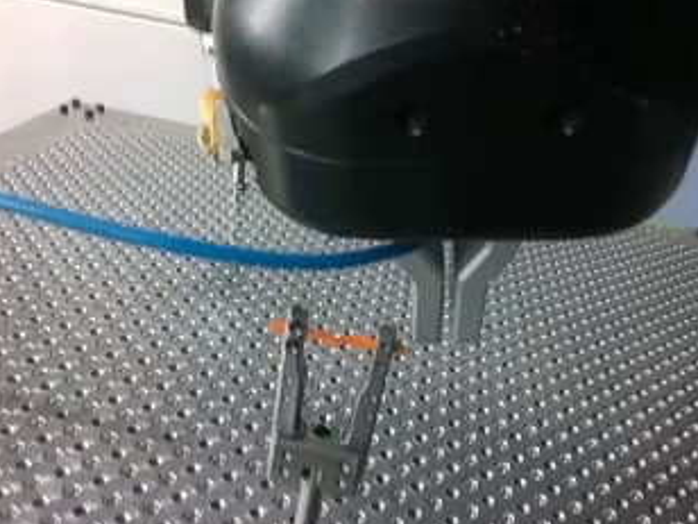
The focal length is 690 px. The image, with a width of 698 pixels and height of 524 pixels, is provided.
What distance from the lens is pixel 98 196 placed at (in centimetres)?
65.0

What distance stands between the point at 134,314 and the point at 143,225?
0.468 ft

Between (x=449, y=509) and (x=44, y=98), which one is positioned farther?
(x=44, y=98)

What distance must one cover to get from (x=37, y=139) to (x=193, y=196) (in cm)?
19.5

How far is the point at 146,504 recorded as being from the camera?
34.4 centimetres

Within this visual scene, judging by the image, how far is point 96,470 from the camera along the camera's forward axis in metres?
0.359

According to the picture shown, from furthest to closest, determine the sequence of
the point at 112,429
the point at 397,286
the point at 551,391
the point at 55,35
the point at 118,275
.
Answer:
the point at 55,35, the point at 397,286, the point at 118,275, the point at 551,391, the point at 112,429

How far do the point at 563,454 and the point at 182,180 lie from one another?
46.6 centimetres

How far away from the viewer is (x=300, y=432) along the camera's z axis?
0.223 metres

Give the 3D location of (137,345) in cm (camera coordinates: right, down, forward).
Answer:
(-13.8, 5.5, 45.8)

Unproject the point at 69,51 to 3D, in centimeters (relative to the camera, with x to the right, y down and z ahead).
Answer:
(-52.3, -39.5, 134.4)

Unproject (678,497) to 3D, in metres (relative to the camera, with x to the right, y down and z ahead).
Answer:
(0.197, 0.141, 0.400)

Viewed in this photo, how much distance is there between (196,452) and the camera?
0.379m

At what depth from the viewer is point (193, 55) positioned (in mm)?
1308

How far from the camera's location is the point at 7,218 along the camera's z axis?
58.6cm

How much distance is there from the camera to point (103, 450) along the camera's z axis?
14.66 inches

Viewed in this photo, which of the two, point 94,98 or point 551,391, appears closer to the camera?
point 551,391

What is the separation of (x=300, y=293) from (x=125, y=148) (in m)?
0.330

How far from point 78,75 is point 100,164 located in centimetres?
74.5

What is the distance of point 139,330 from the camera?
47.4cm

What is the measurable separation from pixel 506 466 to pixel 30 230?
41.4 centimetres

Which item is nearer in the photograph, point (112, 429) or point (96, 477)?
point (96, 477)

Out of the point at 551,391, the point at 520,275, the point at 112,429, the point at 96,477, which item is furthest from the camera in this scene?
the point at 520,275
